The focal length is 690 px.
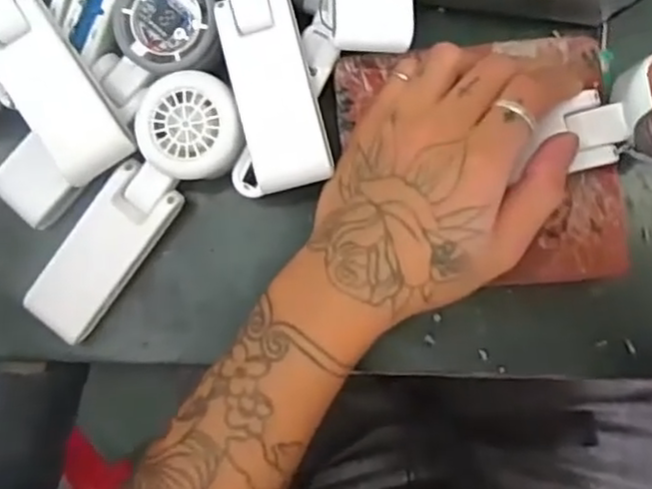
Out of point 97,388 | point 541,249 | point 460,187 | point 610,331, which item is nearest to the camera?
point 460,187

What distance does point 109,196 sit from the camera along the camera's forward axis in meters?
0.37

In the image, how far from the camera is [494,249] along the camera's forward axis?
1.060 feet

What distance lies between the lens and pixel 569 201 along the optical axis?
37.5cm

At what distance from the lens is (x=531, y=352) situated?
16.24 inches

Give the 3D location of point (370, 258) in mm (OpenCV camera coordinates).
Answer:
(20, 5, 324)

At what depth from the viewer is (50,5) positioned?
36.0 cm

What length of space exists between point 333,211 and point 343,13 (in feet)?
0.32

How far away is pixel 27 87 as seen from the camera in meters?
0.34

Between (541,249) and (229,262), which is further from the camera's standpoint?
(229,262)

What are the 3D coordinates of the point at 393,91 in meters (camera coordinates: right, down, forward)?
(0.034, -0.078, 0.339)

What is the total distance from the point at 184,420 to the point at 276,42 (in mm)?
194

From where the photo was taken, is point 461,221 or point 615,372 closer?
point 461,221

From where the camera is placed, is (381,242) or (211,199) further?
(211,199)

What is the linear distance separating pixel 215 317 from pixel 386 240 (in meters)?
0.14

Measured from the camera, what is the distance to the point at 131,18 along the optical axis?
13.93 inches

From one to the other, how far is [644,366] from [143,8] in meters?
0.34

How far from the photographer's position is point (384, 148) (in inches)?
12.78

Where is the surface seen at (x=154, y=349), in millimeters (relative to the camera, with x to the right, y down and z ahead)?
(-99, 57, 403)

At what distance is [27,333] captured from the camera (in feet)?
1.29

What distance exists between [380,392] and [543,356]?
24.5 centimetres

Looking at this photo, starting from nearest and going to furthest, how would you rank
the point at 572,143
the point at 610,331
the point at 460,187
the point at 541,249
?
1. the point at 460,187
2. the point at 572,143
3. the point at 541,249
4. the point at 610,331

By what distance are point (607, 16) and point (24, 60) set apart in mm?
332
